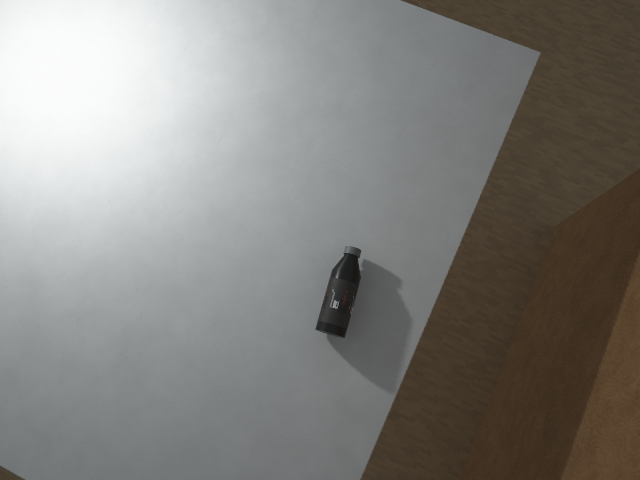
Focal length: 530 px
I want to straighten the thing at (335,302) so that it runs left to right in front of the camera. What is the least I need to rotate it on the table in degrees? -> 74°
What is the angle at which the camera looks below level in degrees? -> 76°
